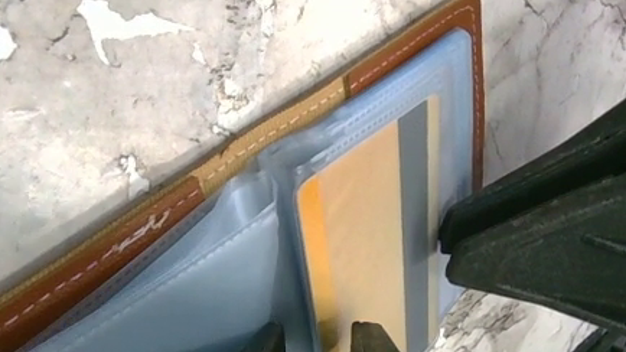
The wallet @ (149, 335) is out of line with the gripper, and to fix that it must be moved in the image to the right.
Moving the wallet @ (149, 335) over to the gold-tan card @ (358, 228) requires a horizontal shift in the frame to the right.
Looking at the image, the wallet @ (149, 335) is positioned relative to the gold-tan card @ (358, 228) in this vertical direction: down.
